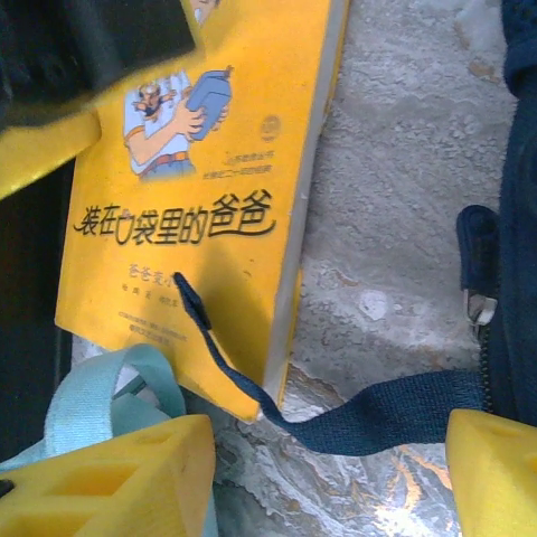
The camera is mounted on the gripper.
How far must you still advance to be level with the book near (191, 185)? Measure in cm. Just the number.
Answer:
10.7
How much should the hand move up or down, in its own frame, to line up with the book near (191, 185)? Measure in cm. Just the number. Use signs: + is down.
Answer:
-2.7
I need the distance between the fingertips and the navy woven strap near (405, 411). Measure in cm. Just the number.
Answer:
4.1
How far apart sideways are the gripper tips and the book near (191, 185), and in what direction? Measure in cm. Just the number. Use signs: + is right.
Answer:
-5.5
